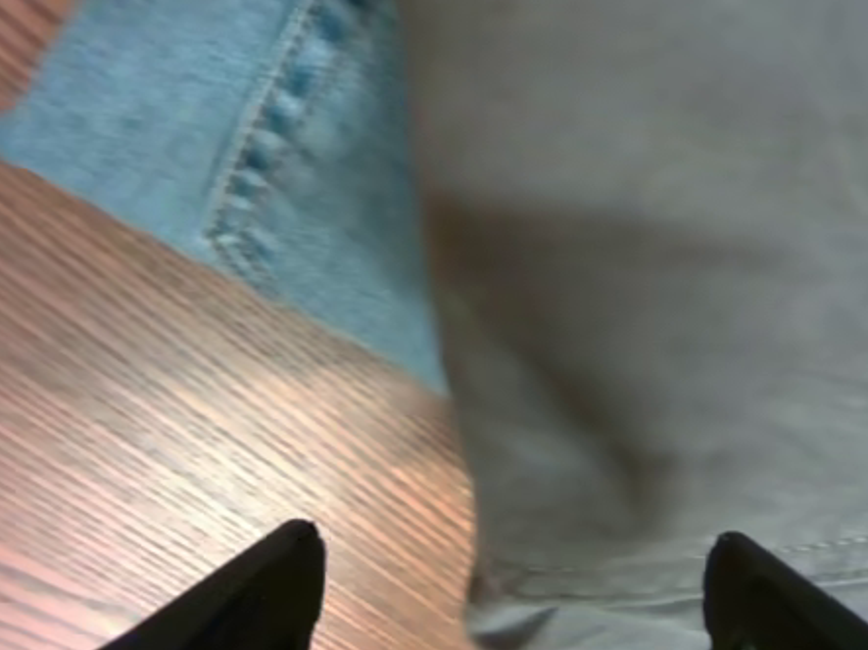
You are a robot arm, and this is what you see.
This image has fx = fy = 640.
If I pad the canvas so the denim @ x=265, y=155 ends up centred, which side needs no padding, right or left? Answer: right
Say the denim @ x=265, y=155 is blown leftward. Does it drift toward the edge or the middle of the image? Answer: the edge
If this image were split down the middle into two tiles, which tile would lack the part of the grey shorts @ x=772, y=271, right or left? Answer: left
